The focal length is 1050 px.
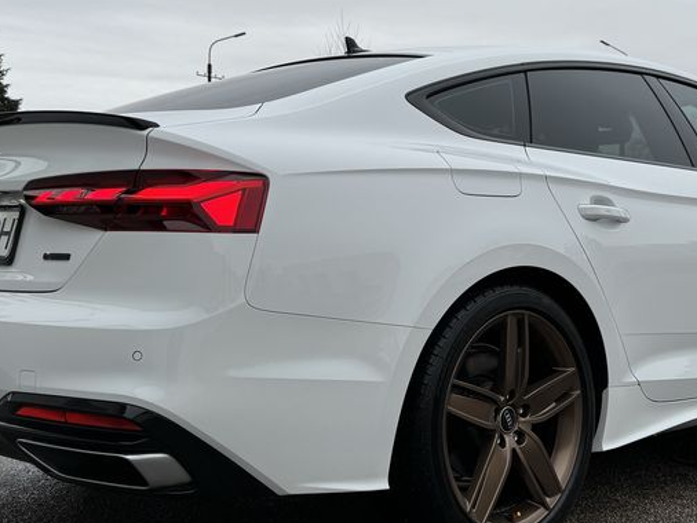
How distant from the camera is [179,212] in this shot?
2.50 m

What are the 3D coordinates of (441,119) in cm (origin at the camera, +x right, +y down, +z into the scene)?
(28, -42, 310)

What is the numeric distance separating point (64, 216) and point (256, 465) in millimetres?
796

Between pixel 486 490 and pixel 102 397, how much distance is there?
3.76 ft

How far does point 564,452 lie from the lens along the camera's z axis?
3193 millimetres

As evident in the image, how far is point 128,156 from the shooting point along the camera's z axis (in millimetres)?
2588

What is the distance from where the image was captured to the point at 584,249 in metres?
3.20

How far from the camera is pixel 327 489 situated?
2.62m

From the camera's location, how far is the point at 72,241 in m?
2.64

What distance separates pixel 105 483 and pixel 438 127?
137cm

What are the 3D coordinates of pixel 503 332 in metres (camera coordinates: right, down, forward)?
(0.45, 0.20, 3.03)

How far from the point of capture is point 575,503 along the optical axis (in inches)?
130

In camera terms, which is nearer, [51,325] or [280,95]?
[51,325]

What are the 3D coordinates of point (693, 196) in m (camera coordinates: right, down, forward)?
(1.21, -0.23, 3.66)

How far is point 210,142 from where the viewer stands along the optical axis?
2548mm

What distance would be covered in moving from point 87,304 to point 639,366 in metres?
1.81

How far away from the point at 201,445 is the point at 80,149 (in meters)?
0.82

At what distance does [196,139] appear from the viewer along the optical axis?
2540 mm

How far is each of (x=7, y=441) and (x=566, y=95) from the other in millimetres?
2105

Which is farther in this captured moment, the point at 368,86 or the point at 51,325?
the point at 368,86

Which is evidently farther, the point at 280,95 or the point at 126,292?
the point at 280,95
